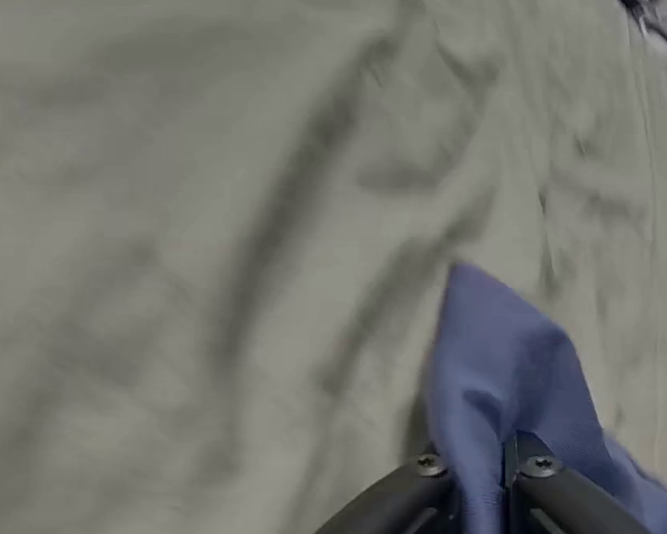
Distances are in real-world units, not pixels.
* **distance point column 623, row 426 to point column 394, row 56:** 9.8 inches
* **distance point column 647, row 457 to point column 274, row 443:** 9.4 inches
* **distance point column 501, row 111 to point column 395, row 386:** 7.4 inches
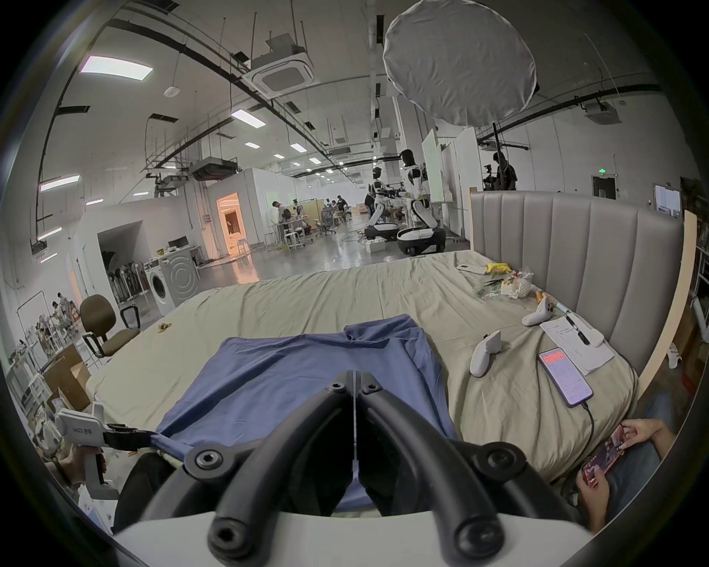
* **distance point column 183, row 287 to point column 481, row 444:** 126.7 inches
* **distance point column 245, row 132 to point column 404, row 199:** 269.6 inches
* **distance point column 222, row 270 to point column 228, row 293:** 183.5 inches
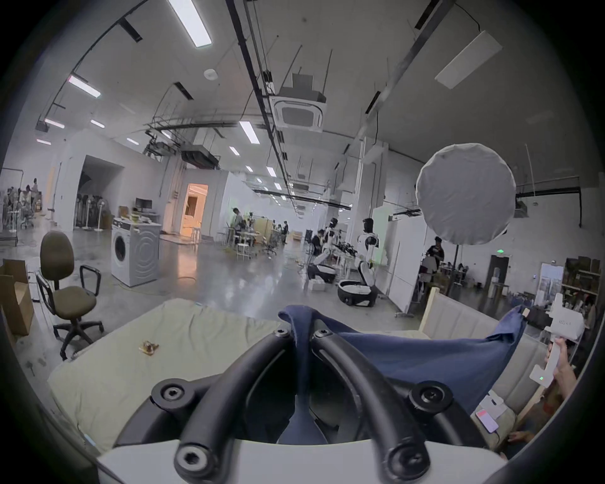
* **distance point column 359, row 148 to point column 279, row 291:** 243.7 inches
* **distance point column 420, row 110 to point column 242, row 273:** 246.4 inches
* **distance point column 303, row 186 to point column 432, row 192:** 279.2 inches
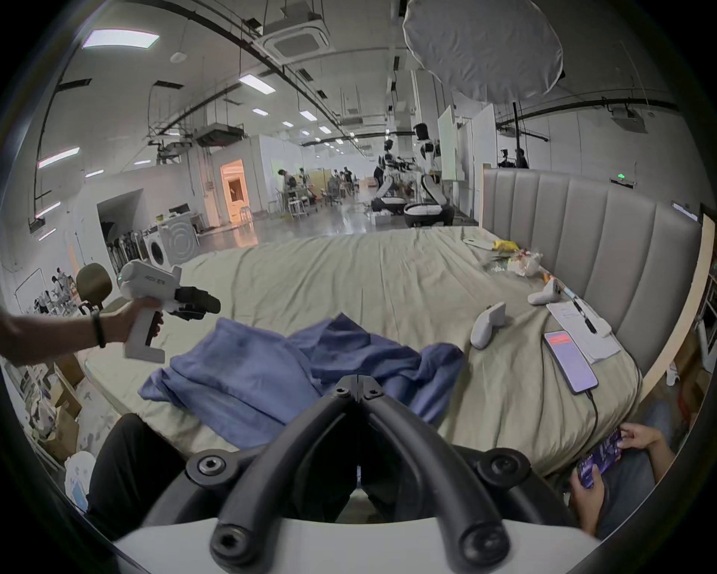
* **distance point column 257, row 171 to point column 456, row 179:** 244.9 inches
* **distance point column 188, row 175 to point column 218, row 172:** 44.9 inches
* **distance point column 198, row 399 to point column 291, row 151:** 322.2 inches
